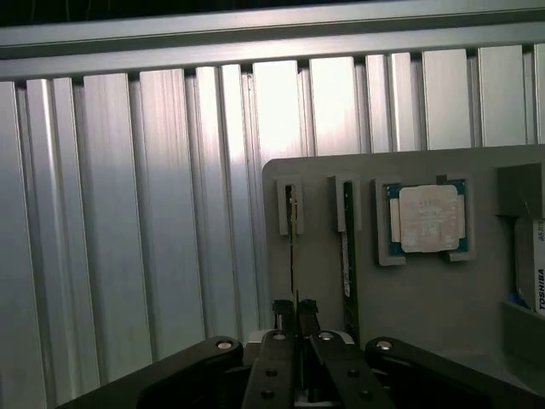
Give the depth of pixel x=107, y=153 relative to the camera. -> Maybe 0.234 m.
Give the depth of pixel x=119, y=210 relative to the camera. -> Maybe 0.235 m.
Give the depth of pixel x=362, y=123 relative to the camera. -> Maybe 0.235 m.
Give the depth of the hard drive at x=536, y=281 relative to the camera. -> Maybe 0.205 m.
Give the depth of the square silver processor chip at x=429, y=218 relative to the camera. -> Maybe 0.216 m.
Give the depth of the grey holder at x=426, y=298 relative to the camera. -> Maybe 0.230 m.
